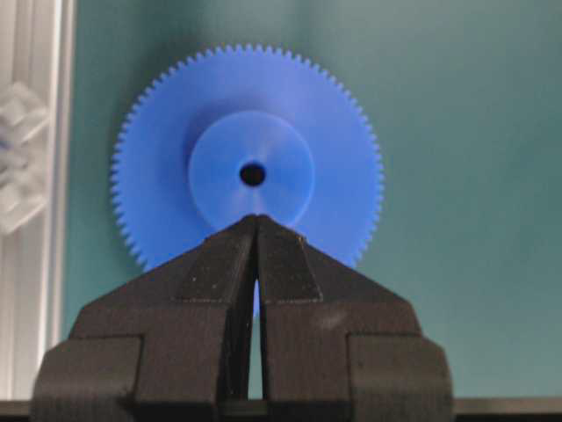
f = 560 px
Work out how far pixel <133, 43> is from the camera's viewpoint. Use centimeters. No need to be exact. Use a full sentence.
Pixel <133, 43> lies at roughly 26 cm from the camera.
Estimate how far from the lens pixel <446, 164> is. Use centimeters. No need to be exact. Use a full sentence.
The camera sees pixel <446, 164> at a depth of 27 cm.
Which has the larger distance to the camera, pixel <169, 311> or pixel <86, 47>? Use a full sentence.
Between pixel <169, 311> and pixel <86, 47>, the greater distance from the camera belongs to pixel <86, 47>.
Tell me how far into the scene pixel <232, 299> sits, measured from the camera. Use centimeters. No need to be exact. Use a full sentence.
Along the camera's viewing axis, pixel <232, 299> is 10 cm out.
